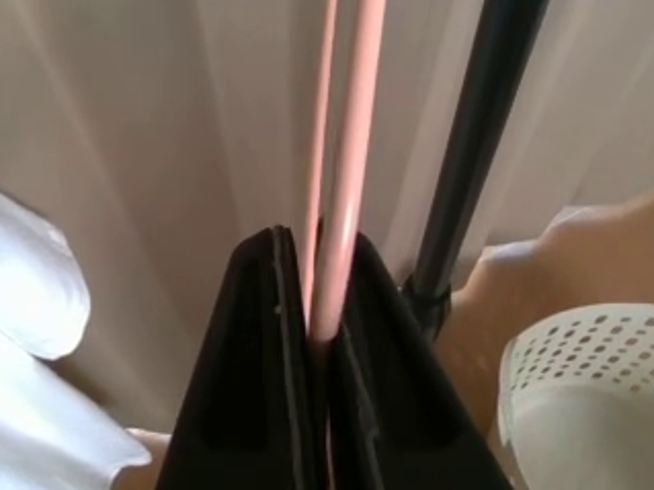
Question: Estimate the real-world distance between point (54,35) and point (93,452).
Answer: 40.0 centimetres

Question: Estimate the real-world distance between point (70,318) and point (177,197).
Answer: 23.5 centimetres

Question: Estimate the real-world distance between point (552,454) and point (523,462).
Answer: 5.2 centimetres

Question: I'm trying to tell which is farther from the camera, point (552,454) or point (93,452).
Answer: Point (552,454)

Question: ok so point (70,318) and point (249,191), which one is further away from the camera in this shot
Answer: Point (249,191)

